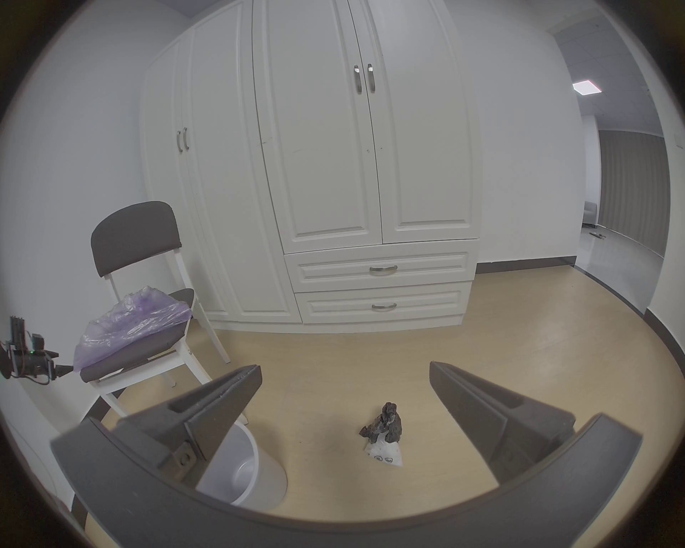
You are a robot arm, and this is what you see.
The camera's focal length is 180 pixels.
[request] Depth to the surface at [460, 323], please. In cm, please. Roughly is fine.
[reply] about 81cm
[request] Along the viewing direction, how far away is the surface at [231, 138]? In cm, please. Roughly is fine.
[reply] about 55cm
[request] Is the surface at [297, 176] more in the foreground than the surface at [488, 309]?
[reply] yes
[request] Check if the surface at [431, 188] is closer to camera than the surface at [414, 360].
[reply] yes
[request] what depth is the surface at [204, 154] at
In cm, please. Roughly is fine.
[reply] about 58cm
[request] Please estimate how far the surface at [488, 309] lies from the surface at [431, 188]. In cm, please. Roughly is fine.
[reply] about 78cm
